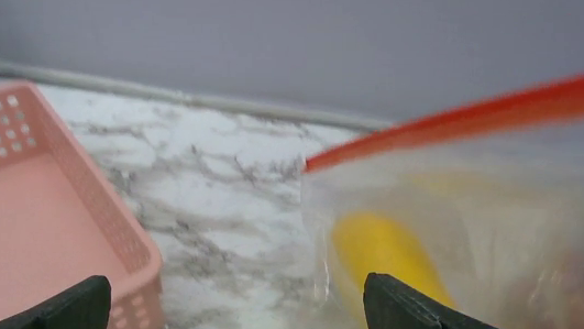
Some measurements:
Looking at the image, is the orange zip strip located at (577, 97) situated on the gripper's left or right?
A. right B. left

A

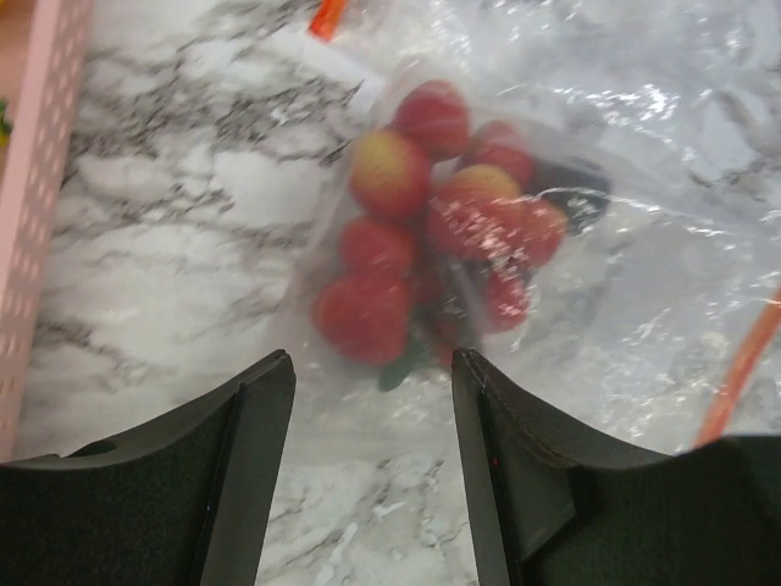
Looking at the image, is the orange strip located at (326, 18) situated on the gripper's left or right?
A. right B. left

B

